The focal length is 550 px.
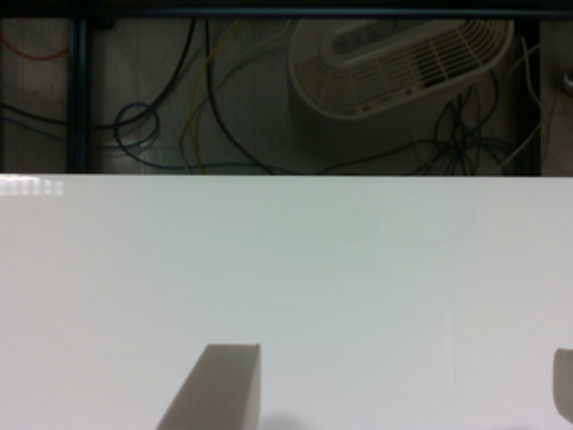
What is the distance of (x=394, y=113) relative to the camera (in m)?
1.026

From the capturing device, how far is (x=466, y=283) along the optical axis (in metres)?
0.445

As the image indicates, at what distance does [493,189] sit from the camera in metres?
0.447

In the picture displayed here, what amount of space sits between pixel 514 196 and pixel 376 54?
59.5 centimetres

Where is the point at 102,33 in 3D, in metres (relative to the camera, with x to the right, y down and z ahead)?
(-0.488, -0.476, 1.460)

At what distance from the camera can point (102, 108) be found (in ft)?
4.747

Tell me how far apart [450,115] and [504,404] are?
3.502 ft

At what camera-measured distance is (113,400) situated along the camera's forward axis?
0.445 metres

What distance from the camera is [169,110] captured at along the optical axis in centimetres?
143.9

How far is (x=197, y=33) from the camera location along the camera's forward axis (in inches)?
56.75

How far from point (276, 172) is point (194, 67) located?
351 millimetres

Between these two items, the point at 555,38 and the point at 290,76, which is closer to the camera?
the point at 290,76

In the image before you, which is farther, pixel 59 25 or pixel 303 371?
pixel 59 25

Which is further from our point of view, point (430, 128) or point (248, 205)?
point (430, 128)

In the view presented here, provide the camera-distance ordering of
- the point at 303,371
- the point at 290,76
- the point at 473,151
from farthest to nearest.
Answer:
the point at 473,151 > the point at 290,76 > the point at 303,371

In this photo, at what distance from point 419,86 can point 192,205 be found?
0.652 meters

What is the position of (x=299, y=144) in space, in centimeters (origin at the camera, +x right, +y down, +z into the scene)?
(3.0, -17.9, 140.8)

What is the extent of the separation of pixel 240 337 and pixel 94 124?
1.154 metres

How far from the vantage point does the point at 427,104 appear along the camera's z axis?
1058 mm

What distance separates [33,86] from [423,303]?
4.422 feet

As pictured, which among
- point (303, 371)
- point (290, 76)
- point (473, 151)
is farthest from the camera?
point (473, 151)

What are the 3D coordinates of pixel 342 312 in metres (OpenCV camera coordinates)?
(0.044, 0.080, 0.445)

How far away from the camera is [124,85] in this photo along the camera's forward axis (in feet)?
4.754
